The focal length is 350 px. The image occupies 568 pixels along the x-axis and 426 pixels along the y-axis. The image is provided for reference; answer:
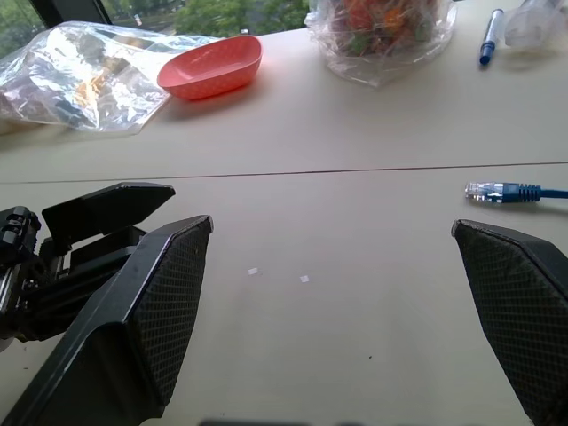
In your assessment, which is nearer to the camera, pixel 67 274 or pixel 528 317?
pixel 528 317

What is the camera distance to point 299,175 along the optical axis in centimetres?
30.6

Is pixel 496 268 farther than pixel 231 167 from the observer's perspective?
No

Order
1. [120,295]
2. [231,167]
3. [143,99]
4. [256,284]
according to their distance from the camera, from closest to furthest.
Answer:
[120,295] → [256,284] → [231,167] → [143,99]

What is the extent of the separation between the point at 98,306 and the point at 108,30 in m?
0.617

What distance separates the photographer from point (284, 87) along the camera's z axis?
1.450 ft

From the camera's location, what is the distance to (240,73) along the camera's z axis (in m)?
0.454

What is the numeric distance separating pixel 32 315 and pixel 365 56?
420 millimetres

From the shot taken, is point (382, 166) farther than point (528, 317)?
Yes

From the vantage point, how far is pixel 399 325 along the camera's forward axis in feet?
0.603

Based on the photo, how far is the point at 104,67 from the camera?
523 millimetres

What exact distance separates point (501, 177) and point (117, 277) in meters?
0.266

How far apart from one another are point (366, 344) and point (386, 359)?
1.3cm

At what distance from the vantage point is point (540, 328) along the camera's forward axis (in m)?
0.066

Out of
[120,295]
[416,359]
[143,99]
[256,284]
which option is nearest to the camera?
[120,295]

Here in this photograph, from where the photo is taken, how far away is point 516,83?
32.9cm

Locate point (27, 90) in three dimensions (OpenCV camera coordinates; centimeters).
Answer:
(-35.7, -17.2, 49.0)

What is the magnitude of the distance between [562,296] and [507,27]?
1.326 ft

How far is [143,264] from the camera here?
0.230 feet

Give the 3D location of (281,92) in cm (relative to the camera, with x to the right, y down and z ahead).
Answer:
(0.3, -14.9, 43.3)

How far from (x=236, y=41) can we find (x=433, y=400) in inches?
21.01

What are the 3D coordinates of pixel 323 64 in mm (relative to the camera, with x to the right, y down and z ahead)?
(58, -194, 455)

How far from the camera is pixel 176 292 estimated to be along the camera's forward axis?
7.4 centimetres
